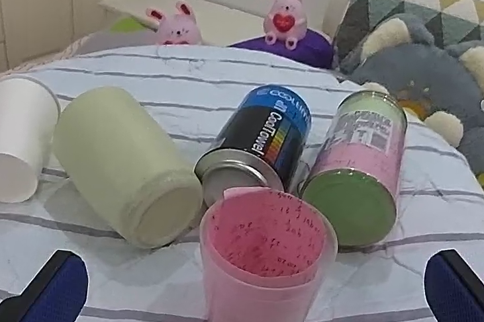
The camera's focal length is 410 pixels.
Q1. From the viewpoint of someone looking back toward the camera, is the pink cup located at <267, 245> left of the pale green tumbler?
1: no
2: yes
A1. 2

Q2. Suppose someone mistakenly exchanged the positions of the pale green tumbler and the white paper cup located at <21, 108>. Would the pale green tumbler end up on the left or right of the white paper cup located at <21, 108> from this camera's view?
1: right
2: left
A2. 2

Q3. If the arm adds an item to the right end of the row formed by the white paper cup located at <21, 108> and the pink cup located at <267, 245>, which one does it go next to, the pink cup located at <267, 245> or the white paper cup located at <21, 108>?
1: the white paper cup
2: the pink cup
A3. 2

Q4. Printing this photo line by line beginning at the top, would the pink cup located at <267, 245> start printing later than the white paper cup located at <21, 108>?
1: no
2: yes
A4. 2

